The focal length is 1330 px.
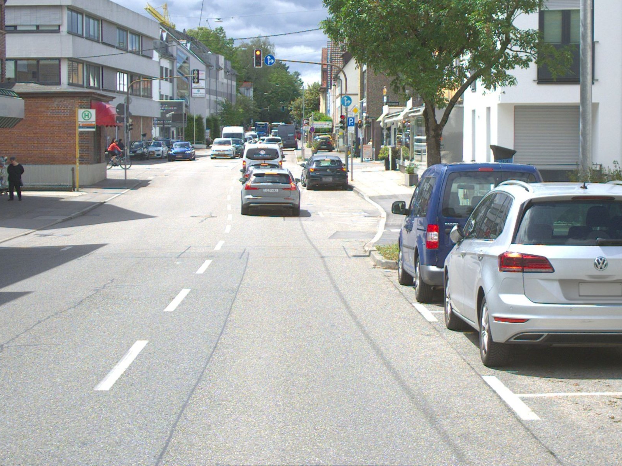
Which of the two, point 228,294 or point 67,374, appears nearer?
point 67,374

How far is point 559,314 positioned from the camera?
1101 cm

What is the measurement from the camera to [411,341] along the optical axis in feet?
43.6

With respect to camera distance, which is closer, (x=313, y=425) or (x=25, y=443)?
(x=25, y=443)

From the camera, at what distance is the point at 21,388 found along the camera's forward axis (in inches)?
396

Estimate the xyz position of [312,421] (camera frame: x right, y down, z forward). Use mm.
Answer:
(11, 1256, 8952)

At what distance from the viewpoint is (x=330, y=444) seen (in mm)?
8259

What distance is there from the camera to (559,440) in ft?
27.4

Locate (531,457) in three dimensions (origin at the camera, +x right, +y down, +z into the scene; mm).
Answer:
(1307, 1321, 7906)

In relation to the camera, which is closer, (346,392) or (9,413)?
(9,413)

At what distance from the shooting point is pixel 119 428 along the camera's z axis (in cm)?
855

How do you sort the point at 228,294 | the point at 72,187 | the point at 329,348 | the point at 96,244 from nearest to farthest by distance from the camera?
the point at 329,348
the point at 228,294
the point at 96,244
the point at 72,187

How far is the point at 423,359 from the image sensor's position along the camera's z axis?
1205 centimetres

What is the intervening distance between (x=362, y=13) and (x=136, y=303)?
26.0 feet

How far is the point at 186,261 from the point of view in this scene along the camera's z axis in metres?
24.2

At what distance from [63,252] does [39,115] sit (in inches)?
1341

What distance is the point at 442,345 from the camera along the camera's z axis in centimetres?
1303

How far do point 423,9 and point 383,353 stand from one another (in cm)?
1127

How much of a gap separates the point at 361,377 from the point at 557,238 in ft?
6.44

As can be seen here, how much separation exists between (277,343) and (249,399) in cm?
323

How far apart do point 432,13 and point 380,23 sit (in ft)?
2.88

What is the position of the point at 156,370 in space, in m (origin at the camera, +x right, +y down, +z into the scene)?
(-1.29, 1.14, 11.11)

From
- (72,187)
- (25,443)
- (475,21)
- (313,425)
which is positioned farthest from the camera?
(72,187)
